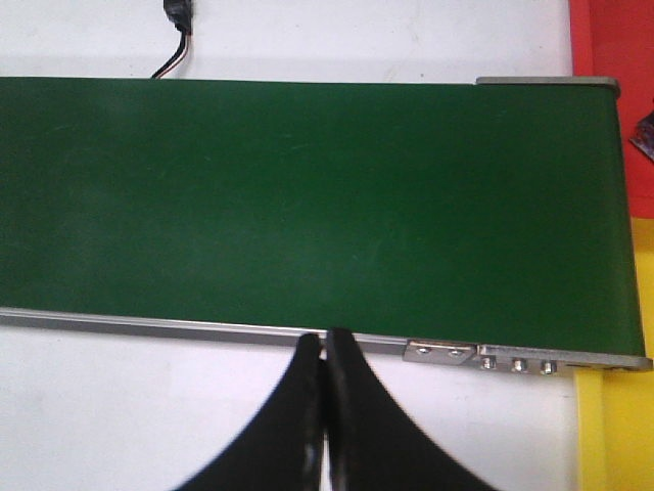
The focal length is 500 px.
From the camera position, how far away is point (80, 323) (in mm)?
285

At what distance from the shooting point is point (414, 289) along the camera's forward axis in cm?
25.6

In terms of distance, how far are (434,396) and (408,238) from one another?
0.339ft

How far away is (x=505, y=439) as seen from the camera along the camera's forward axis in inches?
11.43

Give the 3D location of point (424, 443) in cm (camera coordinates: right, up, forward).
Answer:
(1.4, -2.9, 7.1)

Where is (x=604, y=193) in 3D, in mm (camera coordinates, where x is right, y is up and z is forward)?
(146, 21, 264)

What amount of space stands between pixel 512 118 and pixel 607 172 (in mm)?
57

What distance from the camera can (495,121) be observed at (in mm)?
284

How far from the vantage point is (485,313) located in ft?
0.815

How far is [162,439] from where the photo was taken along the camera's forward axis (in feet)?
1.012

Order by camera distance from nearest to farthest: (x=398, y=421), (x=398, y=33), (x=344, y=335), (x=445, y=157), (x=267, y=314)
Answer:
(x=398, y=421) → (x=344, y=335) → (x=267, y=314) → (x=445, y=157) → (x=398, y=33)

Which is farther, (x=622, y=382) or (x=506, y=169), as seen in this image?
(x=622, y=382)

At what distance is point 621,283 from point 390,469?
229 mm

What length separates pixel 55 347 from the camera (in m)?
0.334

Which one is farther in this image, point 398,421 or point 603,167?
point 603,167

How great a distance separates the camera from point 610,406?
11.43 inches

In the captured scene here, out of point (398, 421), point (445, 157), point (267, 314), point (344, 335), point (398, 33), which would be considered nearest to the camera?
point (398, 421)

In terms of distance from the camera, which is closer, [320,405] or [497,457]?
[320,405]

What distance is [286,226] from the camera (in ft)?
0.898

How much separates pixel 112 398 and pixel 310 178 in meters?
0.187

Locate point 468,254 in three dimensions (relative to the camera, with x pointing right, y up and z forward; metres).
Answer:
(0.075, -0.011, 0.260)

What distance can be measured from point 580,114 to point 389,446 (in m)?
0.267

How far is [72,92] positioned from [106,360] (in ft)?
0.560
